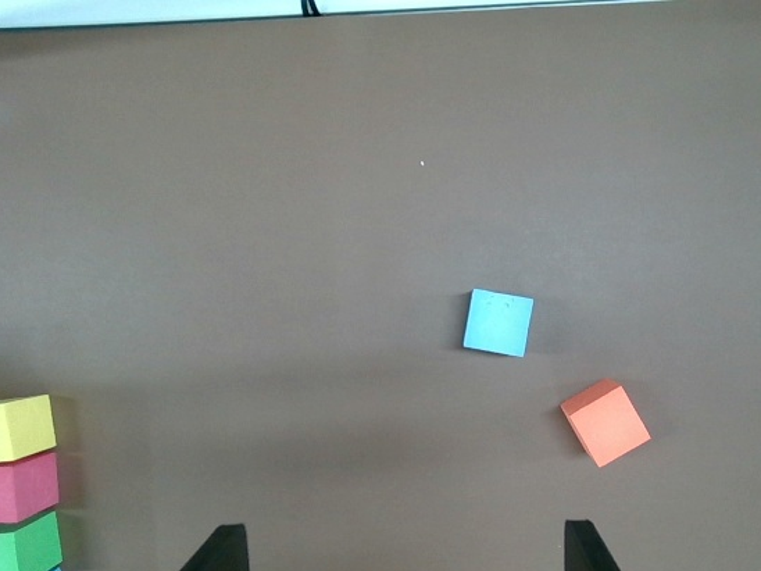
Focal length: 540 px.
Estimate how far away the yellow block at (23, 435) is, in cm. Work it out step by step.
Real span ≈ 6.0 cm
Edges: (18, 400), (26, 456)
Span in pixels = √((26 - 18)² + (456 - 400)²) = 57 px
Distance from the camera = focal length · real span / span in pixels = 540 · 6.0 / 57 = 56.8 cm
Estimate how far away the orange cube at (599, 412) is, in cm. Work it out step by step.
Real span ≈ 7.4 cm
Edges: (587, 389), (623, 453)
Span in pixels = √((623 - 587)² + (453 - 389)²) = 73 px
Distance from the camera = focal length · real span / span in pixels = 540 · 7.4 / 73 = 54.7 cm
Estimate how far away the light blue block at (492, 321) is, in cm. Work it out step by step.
Real span ≈ 6.1 cm
Edges: (468, 318), (529, 328)
Span in pixels = √((529 - 468)² + (328 - 318)²) = 62 px
Distance from the camera = focal length · real span / span in pixels = 540 · 6.1 / 62 = 53.1 cm
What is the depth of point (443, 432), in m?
0.60
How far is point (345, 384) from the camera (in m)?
0.60
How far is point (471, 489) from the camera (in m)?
0.60
